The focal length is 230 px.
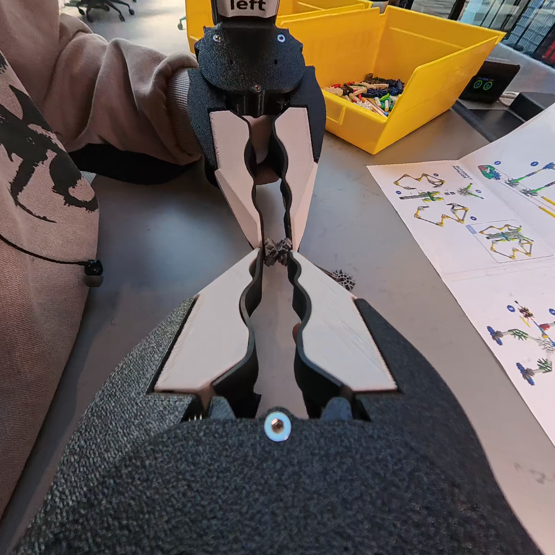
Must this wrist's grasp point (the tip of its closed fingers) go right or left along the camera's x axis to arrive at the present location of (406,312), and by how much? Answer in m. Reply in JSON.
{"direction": "right", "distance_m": 0.111}

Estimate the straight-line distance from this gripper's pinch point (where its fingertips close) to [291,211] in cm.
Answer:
3.1

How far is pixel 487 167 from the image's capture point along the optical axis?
318mm

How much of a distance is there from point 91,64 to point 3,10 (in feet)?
0.186

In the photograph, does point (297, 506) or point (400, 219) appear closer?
point (297, 506)

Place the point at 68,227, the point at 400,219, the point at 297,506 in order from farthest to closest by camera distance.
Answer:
the point at 400,219 > the point at 68,227 > the point at 297,506

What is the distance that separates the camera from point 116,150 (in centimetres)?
27.4

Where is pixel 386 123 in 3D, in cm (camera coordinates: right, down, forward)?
(13.3, -18.9, 28.6)

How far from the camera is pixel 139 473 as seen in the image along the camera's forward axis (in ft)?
0.146

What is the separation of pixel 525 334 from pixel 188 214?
331mm

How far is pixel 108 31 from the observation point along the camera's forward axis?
8.857 feet

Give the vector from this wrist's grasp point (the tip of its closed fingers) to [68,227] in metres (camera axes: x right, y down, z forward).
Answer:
(-0.167, -0.025, 0.034)

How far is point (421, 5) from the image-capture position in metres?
3.970

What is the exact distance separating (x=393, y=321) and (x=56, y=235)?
27.3 cm

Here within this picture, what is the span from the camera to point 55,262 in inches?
6.61

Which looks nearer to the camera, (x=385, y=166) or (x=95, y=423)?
(x=95, y=423)

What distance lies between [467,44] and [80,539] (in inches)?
25.64

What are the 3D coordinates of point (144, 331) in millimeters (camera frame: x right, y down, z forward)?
(-103, 42, 180)

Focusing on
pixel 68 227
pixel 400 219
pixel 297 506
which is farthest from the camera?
pixel 400 219

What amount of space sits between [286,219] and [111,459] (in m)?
0.141

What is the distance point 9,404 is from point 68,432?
35 millimetres

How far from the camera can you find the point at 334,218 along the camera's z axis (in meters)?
0.261

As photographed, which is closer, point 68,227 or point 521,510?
point 521,510

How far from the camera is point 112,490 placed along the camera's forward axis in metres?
0.043

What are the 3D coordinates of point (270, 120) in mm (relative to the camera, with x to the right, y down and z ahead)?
(-6, -125, 185)

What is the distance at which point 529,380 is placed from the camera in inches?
6.88

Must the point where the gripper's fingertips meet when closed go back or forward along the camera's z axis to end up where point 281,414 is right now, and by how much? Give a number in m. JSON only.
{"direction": "back", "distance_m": 0.099}
